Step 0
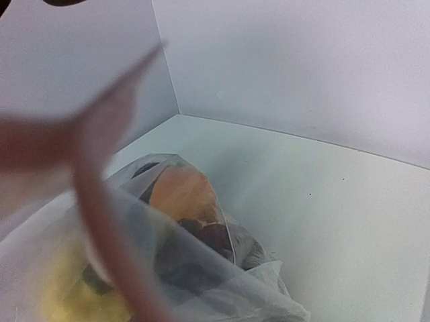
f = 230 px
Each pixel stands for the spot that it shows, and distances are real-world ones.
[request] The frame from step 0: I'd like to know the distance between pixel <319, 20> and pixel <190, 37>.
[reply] about 29.6 centimeters
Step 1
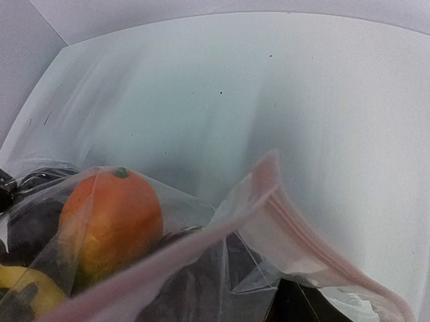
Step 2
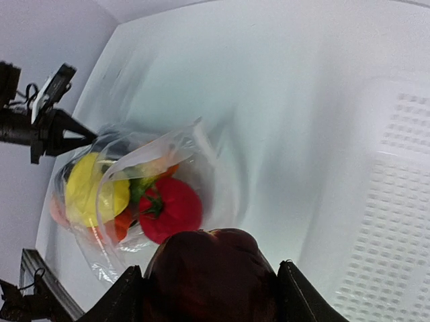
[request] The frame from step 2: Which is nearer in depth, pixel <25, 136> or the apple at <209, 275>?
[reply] the apple at <209, 275>
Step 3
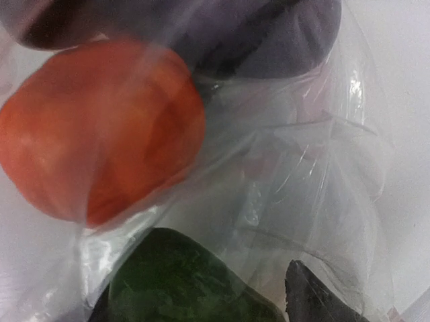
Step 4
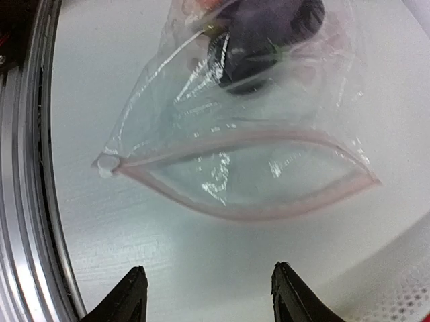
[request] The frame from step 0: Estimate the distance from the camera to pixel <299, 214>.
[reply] about 27.9 centimeters
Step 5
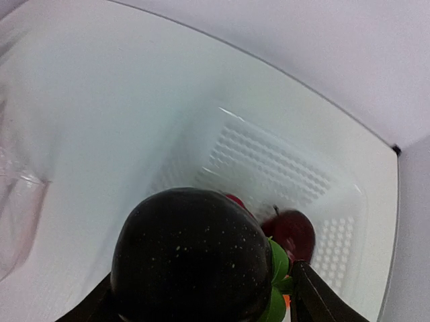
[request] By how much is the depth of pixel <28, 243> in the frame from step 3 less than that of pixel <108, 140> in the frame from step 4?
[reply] 10.6 centimeters
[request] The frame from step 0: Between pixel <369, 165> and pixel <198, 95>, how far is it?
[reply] about 43.0 centimeters
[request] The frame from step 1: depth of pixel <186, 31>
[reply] about 26.4 centimeters
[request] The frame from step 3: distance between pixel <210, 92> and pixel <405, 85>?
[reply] about 18.5 centimeters
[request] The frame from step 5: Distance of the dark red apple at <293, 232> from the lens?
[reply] about 27.0 centimeters
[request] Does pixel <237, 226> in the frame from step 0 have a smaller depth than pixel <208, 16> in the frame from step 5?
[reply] yes
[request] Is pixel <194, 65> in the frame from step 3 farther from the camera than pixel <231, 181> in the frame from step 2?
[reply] no
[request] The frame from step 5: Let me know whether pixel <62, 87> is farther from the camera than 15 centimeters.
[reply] yes
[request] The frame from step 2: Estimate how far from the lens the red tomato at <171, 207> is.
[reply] about 26.3 centimeters
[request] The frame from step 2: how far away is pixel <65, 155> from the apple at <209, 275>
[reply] about 57.9 centimeters
